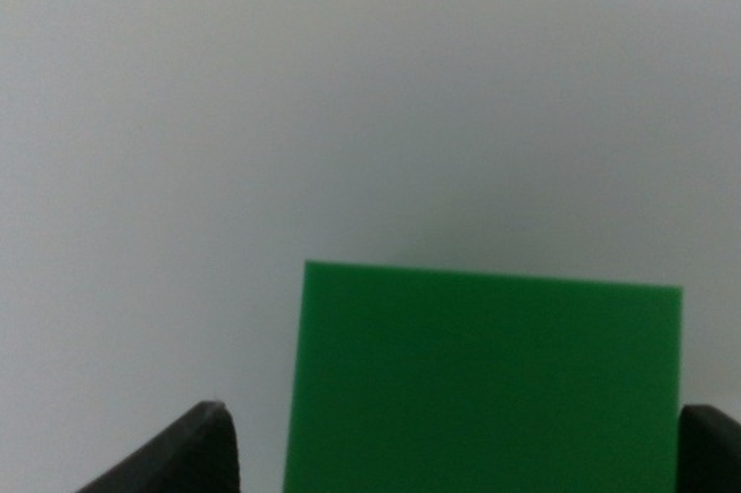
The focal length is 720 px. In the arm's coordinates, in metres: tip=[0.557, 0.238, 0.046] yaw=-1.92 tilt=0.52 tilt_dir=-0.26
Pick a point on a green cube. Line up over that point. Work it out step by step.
Green cube: pixel (487, 408)
Where the gripper would land: (454, 454)
Offset right in the image ≈ 0.005 m
Offset up in the image ≈ 0.008 m
Image right, in the arm's axes = (cos(yaw), sin(yaw)) = (cos(-1.92), sin(-1.92)) = (-0.342, -0.940)
Image up, in the arm's axes = (-sin(yaw), cos(yaw)) = (0.940, -0.342)
Move = offset right * image right + offset up * image up = 0.005 * (-0.342, -0.940) + 0.008 * (0.940, -0.342) = (0.006, -0.007) m
Target = tip + move = (0.557, 0.238) + (0.006, -0.007) = (0.563, 0.231) m
Length of the move = sqrt(0.006^2 + (-0.007)^2) = 0.009 m
Lined up before moving (within 0.02 m)? 0.009 < 0.02, so yes
